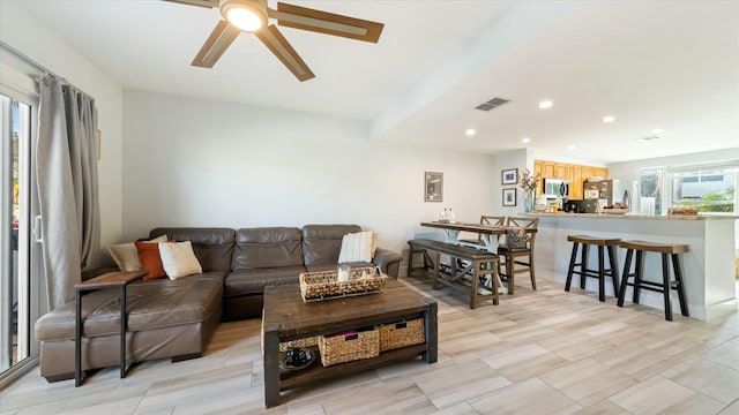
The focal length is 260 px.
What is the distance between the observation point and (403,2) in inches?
70.3

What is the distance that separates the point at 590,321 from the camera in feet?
8.77

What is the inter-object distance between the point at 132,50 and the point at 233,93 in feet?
3.32

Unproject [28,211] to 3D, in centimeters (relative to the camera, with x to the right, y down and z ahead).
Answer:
(-264, 3, 202)

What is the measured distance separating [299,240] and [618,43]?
141 inches

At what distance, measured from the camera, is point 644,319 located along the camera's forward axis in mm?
2697

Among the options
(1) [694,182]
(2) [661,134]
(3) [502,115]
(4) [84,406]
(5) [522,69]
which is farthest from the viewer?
(1) [694,182]

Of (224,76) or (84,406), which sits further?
(224,76)

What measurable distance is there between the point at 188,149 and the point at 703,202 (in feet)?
31.3

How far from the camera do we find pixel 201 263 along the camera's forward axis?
306 centimetres

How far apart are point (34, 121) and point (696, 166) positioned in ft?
33.3

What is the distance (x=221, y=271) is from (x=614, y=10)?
155 inches

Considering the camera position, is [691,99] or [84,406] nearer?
[84,406]

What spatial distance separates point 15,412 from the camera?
1.48 metres

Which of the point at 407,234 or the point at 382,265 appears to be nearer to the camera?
the point at 382,265

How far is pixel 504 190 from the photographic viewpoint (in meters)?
5.27

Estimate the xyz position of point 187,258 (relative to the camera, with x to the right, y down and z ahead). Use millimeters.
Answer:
(-1945, 550, 2797)

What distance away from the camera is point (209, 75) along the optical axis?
282cm

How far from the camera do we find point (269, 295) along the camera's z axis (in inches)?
80.9

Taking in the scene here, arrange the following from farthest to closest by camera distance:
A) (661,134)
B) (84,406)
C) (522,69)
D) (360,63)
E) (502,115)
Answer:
(661,134)
(502,115)
(360,63)
(522,69)
(84,406)

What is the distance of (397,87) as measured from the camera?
3.07 meters

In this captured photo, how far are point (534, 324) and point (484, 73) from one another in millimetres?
2406

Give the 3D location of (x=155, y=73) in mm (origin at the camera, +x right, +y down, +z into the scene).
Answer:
(-2283, -1434, 2787)
